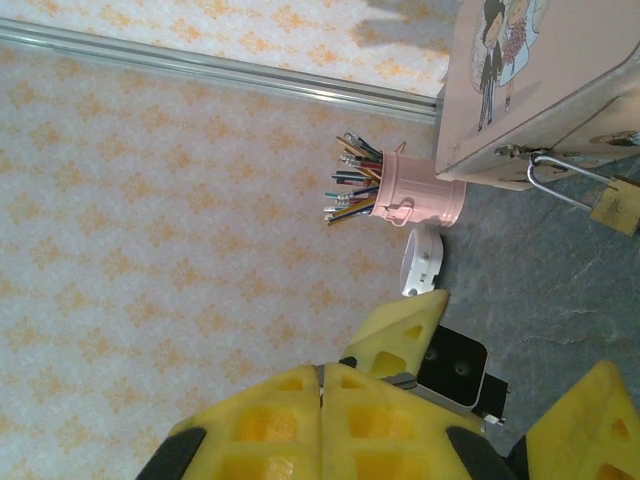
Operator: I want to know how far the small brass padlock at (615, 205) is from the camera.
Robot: Approx. 235 millimetres
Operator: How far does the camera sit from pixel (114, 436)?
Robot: Approx. 648 millimetres
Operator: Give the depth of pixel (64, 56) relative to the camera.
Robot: Approx. 765 millimetres
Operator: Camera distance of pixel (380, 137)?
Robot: Approx. 783 millimetres
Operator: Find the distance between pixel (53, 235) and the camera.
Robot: Approx. 701 millimetres
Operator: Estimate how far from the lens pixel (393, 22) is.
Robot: Approx. 607 millimetres
